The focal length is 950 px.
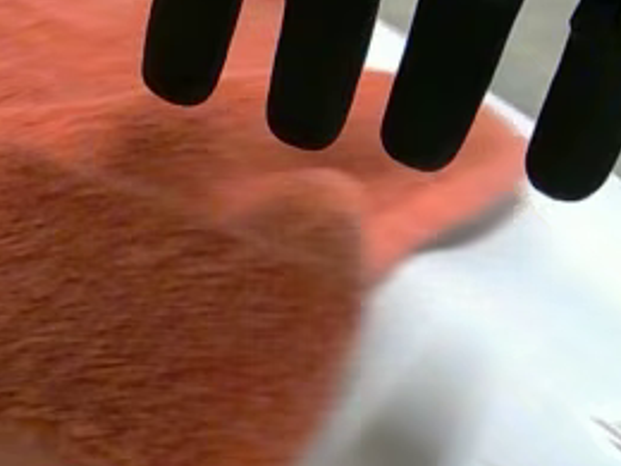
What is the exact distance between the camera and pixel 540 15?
55.1 centimetres

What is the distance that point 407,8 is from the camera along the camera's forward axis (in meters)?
0.574

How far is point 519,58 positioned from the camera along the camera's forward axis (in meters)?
0.560

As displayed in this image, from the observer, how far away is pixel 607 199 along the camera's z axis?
1.686ft
